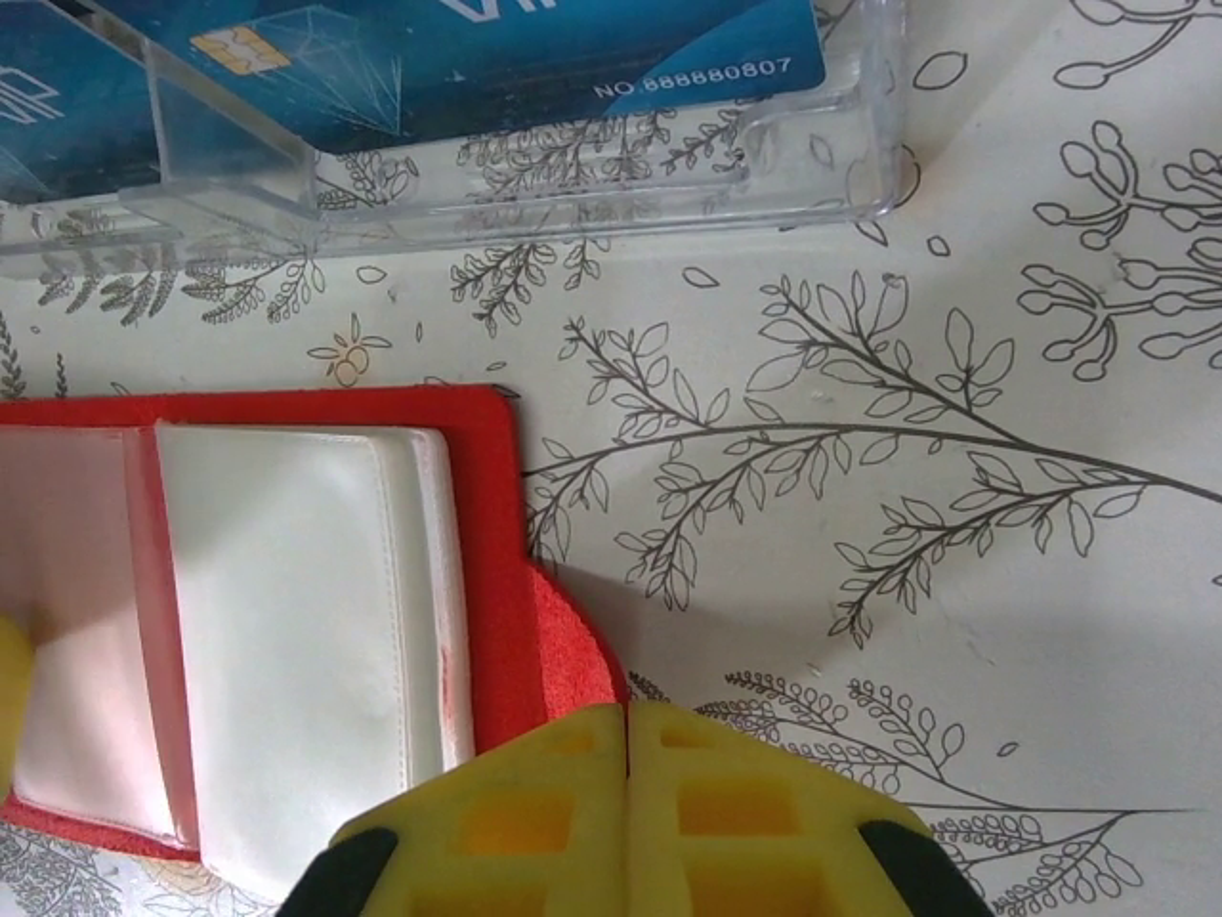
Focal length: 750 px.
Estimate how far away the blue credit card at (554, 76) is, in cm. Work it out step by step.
Actual size ≈ 8.7 cm
Opposite edges: (210, 76), (823, 76)
Size in the image = 823 − 210 = 613 px
Distance = focal length × actual size ÷ size in the image = 750 × 8.7 ÷ 613 = 10.6 cm
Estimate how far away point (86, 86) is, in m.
0.113
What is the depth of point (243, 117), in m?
0.116
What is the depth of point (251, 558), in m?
0.138
